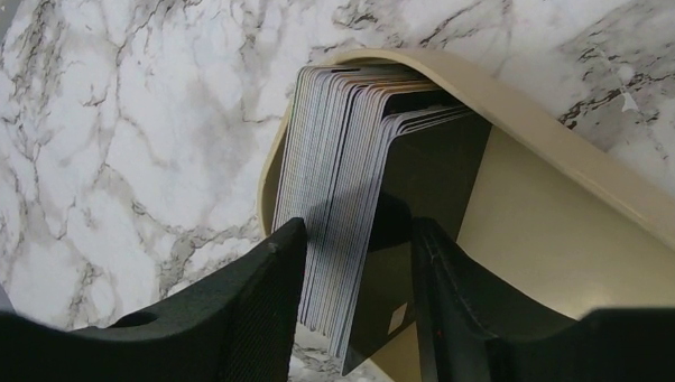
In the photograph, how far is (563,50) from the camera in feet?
0.488

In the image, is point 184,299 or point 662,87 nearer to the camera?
point 184,299

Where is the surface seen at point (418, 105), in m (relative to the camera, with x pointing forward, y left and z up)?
(0.132, -0.023, 0.024)

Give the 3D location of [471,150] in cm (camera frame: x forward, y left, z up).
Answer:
(15.8, -4.5, 1.4)

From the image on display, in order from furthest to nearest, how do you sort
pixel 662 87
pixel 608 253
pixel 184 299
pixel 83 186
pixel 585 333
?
pixel 83 186, pixel 608 253, pixel 662 87, pixel 184 299, pixel 585 333

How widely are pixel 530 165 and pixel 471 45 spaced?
0.047 metres

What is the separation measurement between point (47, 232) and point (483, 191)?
354mm

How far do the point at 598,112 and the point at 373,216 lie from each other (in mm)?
83

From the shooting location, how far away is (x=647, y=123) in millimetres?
141

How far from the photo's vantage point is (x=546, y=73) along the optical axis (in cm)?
15.4

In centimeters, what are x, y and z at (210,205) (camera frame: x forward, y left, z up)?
(27.3, 6.8, -0.8)

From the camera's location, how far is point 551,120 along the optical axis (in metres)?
0.152

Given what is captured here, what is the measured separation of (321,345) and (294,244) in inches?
5.63

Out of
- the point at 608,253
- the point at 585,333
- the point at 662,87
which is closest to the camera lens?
the point at 585,333

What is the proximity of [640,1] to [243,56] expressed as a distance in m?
0.164

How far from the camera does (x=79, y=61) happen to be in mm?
306

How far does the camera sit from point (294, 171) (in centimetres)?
14.2

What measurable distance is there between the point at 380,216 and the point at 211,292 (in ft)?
0.176

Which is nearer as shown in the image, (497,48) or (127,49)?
(497,48)

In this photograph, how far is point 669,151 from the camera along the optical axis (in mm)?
139

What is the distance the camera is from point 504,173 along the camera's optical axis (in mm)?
167

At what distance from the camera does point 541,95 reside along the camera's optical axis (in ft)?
0.514

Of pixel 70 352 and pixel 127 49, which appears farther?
pixel 127 49
